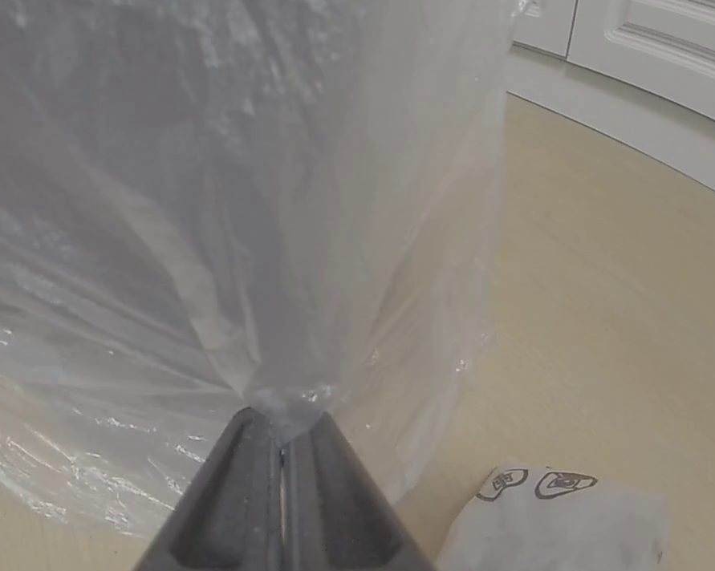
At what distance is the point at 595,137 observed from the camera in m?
0.54

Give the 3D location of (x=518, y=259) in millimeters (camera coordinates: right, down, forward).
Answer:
(134, -18, 344)

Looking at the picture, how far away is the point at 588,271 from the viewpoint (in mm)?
337

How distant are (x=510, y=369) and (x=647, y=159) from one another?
42.9 centimetres

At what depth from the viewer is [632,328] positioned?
29.4 cm

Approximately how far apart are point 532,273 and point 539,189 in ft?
0.46

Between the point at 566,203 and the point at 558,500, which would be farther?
the point at 566,203

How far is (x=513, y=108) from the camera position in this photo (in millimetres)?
591

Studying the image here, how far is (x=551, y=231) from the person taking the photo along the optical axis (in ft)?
1.23

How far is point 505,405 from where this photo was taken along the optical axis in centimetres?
24.8

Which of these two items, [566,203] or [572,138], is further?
[572,138]

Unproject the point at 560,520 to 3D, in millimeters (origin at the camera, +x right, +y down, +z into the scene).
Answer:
(71, 82, 134)

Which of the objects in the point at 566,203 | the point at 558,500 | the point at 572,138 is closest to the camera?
the point at 558,500

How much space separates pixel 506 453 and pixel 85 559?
0.22m

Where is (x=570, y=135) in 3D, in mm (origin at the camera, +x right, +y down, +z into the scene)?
(304, -194, 536)

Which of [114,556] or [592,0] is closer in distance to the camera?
[114,556]

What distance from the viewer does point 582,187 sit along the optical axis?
0.43 meters

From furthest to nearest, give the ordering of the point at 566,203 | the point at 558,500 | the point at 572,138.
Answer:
the point at 572,138 → the point at 566,203 → the point at 558,500

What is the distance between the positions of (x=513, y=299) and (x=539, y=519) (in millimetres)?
192

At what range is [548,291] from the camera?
31.9 centimetres

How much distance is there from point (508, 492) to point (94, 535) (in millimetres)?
186

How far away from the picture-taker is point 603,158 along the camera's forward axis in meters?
0.49
